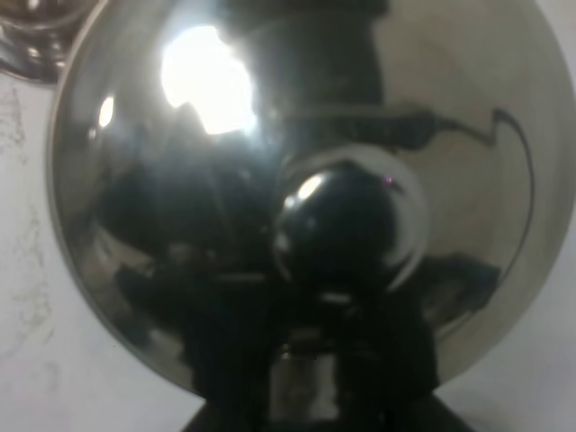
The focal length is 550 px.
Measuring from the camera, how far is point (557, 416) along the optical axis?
330 mm

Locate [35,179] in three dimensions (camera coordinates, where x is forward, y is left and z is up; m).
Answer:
(0.261, 0.120, 0.018)

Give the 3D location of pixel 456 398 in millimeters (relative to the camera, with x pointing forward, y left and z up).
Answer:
(315, -95, -103)

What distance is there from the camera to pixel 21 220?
26.0cm

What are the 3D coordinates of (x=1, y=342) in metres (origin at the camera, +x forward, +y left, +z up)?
(0.264, 0.138, -0.060)

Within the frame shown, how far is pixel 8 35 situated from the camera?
0.254 meters

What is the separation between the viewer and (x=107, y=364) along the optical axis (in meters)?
0.276

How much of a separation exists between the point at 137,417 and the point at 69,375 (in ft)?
0.132

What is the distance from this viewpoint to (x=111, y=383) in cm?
27.8

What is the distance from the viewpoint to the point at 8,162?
25.7cm

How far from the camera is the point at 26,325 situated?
0.872ft

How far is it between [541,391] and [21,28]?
338 mm

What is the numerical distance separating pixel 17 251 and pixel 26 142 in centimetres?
5.1

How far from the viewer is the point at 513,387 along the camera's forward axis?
1.056ft

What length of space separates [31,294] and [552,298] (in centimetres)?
28.1

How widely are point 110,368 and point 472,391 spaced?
0.200m

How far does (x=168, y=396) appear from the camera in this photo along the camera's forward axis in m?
0.285

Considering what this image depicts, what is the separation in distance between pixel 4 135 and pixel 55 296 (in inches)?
3.11
